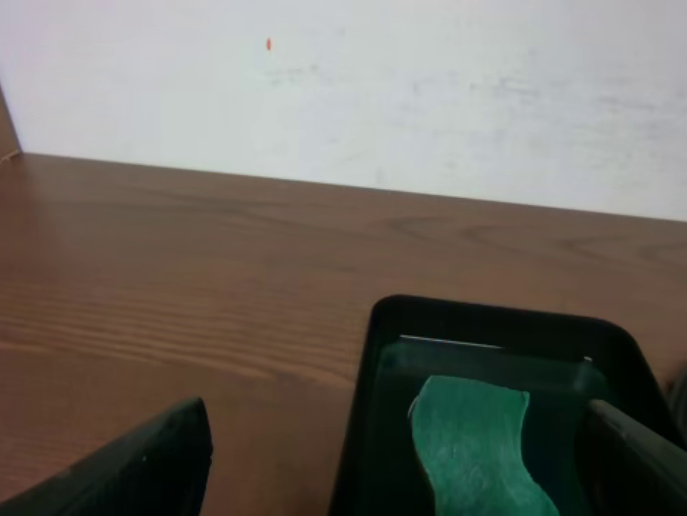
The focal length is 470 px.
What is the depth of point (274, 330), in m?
0.366
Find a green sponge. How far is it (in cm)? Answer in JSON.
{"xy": [468, 413], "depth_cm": 26.9}
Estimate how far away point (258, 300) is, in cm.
39.8
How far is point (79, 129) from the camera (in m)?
0.620
